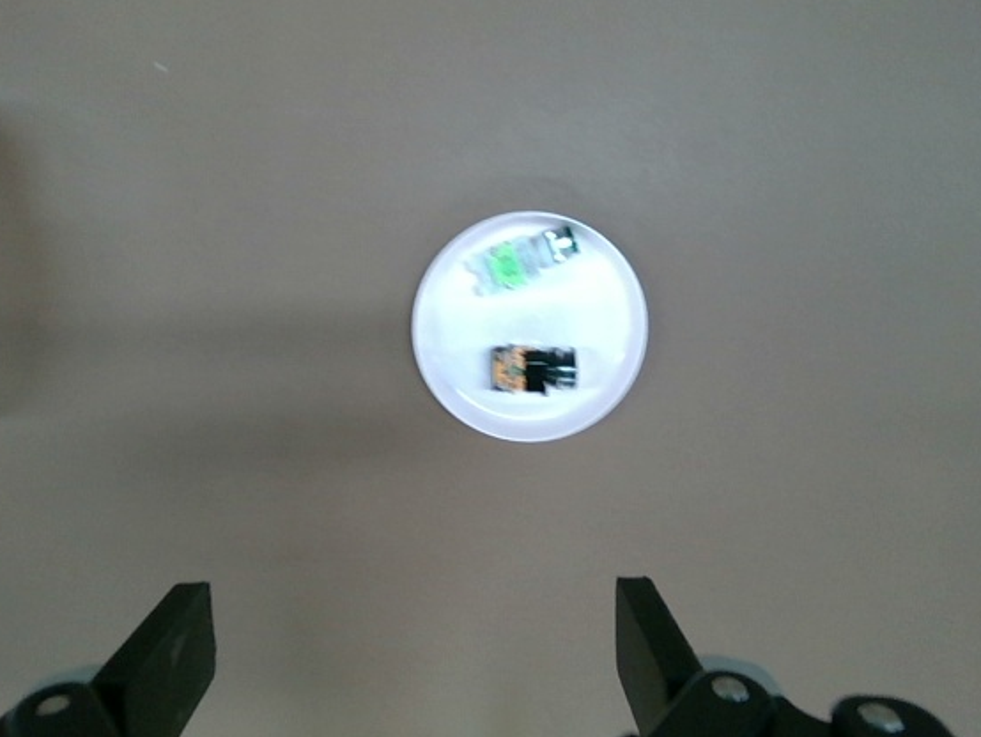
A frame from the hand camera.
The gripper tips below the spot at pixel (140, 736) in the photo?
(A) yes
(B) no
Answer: (B) no
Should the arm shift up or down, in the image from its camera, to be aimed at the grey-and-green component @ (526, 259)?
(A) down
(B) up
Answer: (B) up
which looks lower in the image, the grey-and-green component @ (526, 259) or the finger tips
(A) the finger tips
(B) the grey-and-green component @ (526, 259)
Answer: (A) the finger tips
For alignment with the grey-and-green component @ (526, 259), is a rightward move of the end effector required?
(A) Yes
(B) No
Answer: (A) Yes
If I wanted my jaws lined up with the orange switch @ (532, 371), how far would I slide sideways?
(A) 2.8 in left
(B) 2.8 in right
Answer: (B) 2.8 in right
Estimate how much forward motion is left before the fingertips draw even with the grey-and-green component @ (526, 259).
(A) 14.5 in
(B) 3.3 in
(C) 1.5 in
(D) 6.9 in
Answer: (A) 14.5 in
